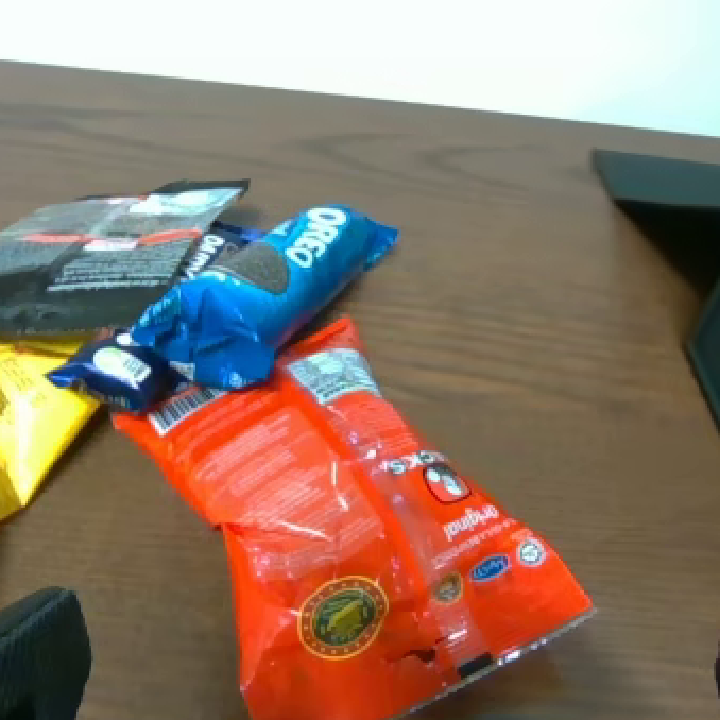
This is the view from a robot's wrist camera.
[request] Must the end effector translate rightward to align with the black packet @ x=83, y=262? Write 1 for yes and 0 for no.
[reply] 0
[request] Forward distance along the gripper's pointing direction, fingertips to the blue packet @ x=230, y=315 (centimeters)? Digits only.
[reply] 16.6
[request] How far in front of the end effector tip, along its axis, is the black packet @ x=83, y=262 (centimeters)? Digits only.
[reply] 21.8
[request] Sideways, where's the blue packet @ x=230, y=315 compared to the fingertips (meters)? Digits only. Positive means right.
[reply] -0.061
